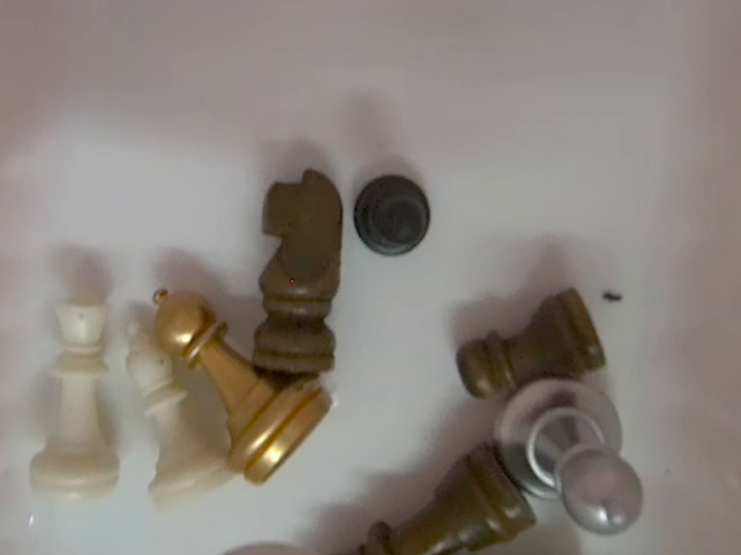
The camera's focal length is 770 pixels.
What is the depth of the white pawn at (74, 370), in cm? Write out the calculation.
True span: about 3.9 cm
Edge pixels: (74, 304), (74, 495)
Span in the image = 495 - 304 = 191 px
Depth = focal length * true span / span in the image = 770 * 3.9 / 191 = 15.7 cm
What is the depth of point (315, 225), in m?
0.158
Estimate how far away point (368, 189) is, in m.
0.161
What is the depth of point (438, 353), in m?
0.168
